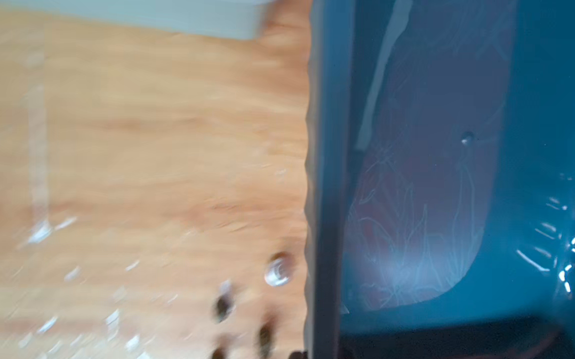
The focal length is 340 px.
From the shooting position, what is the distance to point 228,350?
341 mm

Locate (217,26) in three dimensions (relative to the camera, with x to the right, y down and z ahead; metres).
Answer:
(-0.063, -0.133, 0.319)

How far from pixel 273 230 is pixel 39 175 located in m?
0.217

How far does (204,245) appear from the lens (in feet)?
1.126

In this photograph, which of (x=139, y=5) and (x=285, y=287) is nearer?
(x=139, y=5)

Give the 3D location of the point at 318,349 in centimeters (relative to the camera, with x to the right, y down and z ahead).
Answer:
(0.8, 3.7, 7.9)

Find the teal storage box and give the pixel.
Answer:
[450, 91]

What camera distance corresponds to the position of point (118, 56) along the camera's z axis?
343mm

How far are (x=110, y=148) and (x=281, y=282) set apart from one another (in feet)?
0.670

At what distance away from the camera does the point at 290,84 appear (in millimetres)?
358

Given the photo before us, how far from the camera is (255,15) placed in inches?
11.44

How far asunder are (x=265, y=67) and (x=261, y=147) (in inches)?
3.10

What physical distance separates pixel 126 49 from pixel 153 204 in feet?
0.470

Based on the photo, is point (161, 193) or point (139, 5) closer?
point (139, 5)

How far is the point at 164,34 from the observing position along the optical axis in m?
0.349

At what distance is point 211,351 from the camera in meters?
0.340

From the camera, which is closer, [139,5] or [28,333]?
[139,5]

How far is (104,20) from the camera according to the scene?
342mm
